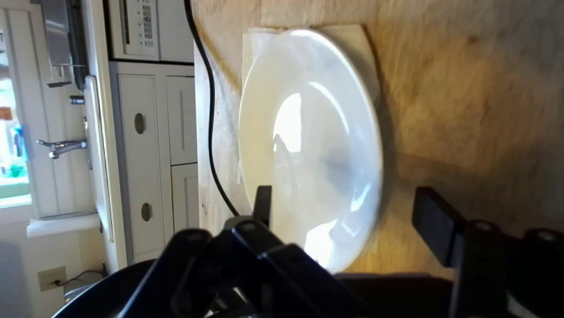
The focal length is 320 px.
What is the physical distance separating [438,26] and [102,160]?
1275mm

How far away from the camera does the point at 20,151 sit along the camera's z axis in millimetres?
1486

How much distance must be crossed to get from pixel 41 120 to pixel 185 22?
0.86 m

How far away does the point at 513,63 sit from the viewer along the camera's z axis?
0.433 feet

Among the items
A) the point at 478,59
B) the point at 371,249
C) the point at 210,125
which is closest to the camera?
the point at 478,59

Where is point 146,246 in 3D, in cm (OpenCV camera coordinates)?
(-57.4, 35.2, 134.1)

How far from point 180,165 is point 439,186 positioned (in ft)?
4.30

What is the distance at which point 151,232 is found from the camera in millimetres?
1343

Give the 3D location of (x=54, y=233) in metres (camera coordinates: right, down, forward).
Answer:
(-1.141, 0.358, 1.608)

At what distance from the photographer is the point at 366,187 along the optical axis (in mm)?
189

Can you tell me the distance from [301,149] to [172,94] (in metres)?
1.16

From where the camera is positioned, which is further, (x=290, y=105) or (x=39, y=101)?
(x=39, y=101)

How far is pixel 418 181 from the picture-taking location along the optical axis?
0.571ft

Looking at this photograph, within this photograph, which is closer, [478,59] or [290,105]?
[478,59]

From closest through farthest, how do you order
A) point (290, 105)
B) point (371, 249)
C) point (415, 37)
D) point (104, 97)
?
point (415, 37)
point (371, 249)
point (290, 105)
point (104, 97)

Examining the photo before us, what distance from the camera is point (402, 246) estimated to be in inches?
7.40

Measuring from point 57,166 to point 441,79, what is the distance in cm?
187.0

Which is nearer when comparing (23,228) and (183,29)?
(183,29)

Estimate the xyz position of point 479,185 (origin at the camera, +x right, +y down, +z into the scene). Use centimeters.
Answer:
(9.0, 1.1, 14.9)

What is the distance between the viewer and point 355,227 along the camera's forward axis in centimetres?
19.8

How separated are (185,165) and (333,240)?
1.25 metres

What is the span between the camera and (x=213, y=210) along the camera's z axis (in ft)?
1.39

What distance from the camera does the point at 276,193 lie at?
0.932 feet
